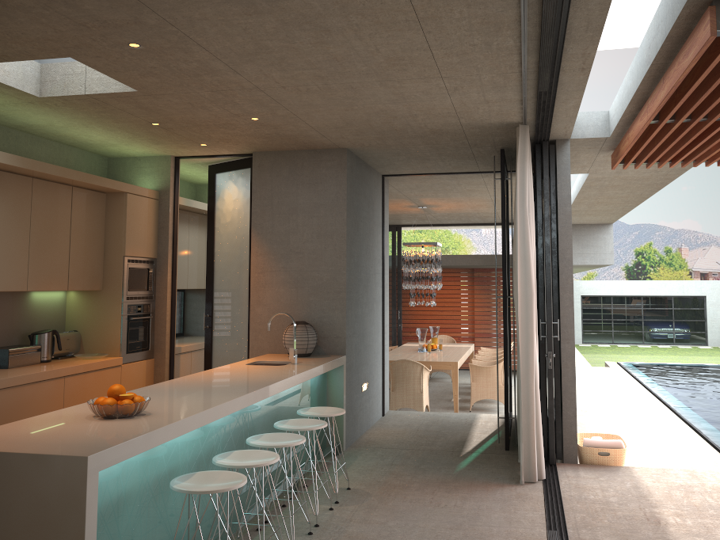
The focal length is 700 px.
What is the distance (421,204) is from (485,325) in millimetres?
7982

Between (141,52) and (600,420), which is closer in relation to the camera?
(141,52)

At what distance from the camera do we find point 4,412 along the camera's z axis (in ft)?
17.4

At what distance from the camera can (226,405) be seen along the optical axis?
4187 mm

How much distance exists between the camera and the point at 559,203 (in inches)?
254

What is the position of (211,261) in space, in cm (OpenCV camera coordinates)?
(-166, -10, 787)

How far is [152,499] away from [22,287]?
2852 millimetres

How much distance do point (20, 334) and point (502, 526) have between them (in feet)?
14.5

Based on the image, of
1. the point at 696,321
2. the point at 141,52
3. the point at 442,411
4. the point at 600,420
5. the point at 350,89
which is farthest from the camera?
the point at 696,321

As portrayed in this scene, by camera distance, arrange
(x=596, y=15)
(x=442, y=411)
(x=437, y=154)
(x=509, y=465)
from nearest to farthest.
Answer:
(x=596, y=15), (x=509, y=465), (x=437, y=154), (x=442, y=411)

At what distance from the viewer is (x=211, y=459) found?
14.4 ft

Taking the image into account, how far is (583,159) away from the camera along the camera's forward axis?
7.53 metres

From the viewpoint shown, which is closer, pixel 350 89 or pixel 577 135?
pixel 350 89

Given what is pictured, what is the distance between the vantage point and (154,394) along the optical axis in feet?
14.7

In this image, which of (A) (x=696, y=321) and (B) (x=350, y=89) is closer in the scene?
(B) (x=350, y=89)

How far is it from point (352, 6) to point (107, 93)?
2.41 meters

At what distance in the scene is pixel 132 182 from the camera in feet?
24.6

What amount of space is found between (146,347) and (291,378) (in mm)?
2532

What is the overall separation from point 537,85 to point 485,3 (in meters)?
1.51

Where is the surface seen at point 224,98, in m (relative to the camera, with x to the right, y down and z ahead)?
(-1.00, -1.26, 5.10)

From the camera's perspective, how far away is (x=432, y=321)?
19.5 m

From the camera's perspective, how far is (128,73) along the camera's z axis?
4.49m

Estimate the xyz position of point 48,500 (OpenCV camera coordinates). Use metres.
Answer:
(-1.25, 0.92, 2.93)
